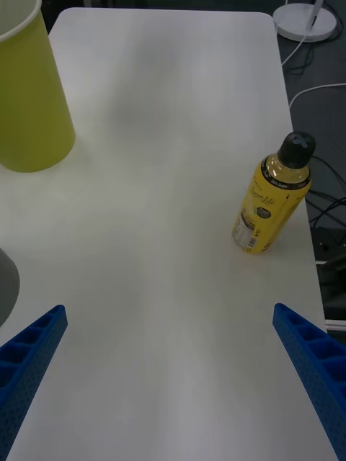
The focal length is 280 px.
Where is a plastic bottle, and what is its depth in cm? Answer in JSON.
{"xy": [272, 208], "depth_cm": 32.6}
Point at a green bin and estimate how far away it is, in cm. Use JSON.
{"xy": [29, 101], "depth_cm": 41.5}
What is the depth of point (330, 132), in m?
1.575
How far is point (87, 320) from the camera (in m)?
0.398
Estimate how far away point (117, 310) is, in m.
0.404
